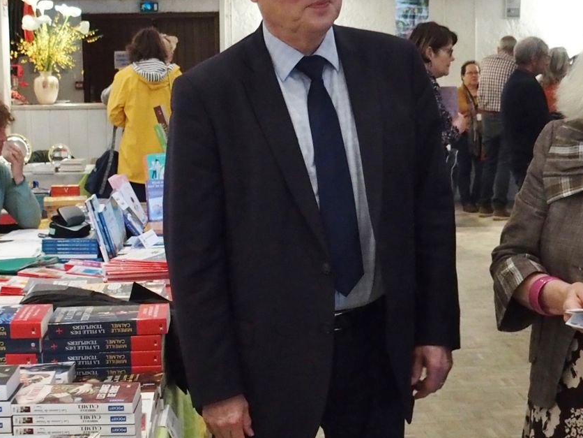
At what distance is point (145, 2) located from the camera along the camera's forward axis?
12275 millimetres

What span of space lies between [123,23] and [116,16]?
0.43 feet

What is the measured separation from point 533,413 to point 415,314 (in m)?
0.30

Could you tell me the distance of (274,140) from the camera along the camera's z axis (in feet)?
6.17

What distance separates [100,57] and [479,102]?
15.8 ft

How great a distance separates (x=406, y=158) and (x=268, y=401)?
0.54 meters

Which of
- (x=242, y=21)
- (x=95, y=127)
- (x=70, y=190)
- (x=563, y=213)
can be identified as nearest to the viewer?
(x=563, y=213)

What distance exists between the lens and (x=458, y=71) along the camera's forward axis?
12689mm

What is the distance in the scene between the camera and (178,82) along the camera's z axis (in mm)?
1931

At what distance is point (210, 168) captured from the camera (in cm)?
188

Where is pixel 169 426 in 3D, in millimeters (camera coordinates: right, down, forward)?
(-247, 418, 2017)

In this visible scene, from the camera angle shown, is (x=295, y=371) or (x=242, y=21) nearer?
(x=295, y=371)

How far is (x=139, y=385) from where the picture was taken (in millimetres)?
1814

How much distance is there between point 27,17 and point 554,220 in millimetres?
7801

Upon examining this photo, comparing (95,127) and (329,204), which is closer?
(329,204)

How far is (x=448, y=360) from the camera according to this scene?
6.83 ft

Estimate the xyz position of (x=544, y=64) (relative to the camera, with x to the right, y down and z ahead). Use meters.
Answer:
(1.65, -1.01, 6.68)

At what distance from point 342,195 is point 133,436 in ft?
1.98

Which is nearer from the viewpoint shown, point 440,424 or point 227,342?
point 227,342

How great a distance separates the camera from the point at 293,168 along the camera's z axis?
188 cm

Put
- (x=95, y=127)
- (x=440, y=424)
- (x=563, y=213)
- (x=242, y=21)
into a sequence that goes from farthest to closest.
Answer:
(x=242, y=21)
(x=95, y=127)
(x=440, y=424)
(x=563, y=213)

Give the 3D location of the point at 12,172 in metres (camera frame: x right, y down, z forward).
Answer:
(-1.26, -0.21, 4.53)

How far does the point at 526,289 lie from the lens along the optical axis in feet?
6.11
